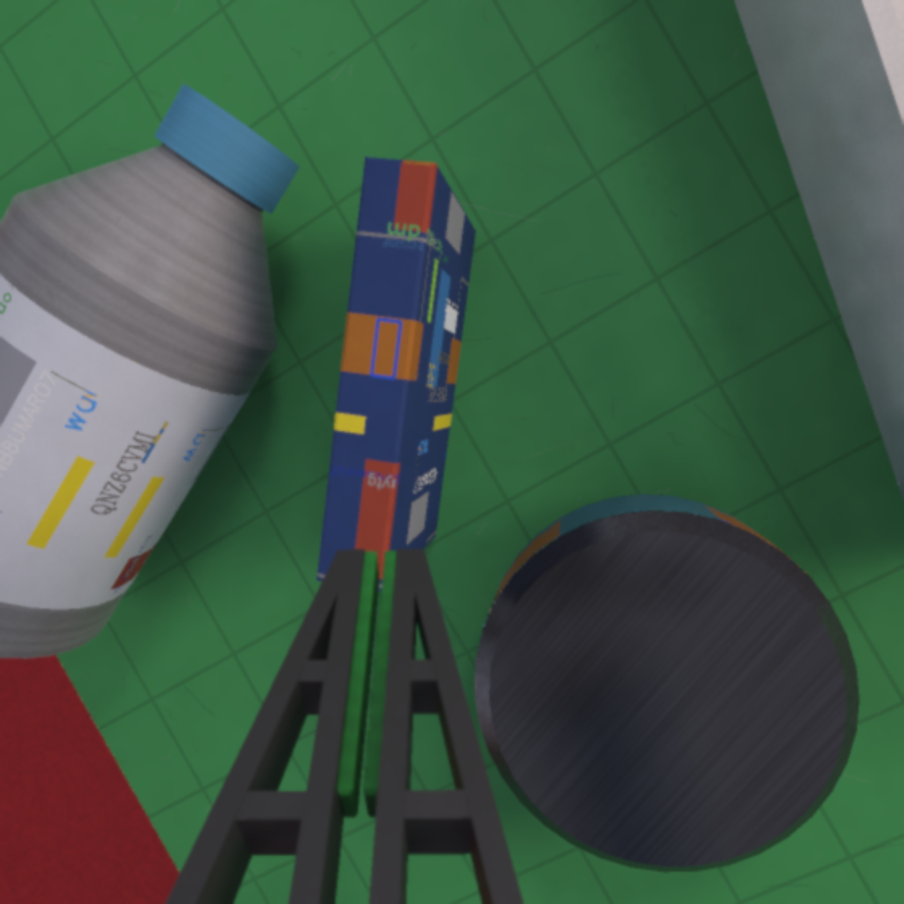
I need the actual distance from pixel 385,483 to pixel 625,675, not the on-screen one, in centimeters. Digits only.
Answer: 7.1
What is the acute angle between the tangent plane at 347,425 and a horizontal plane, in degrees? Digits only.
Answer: 0
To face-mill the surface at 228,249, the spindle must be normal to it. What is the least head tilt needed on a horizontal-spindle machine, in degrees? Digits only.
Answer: 24
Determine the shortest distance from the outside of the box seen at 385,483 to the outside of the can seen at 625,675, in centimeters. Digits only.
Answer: 2.2
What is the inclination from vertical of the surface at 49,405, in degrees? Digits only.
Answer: 69
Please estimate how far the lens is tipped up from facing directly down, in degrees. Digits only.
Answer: 11
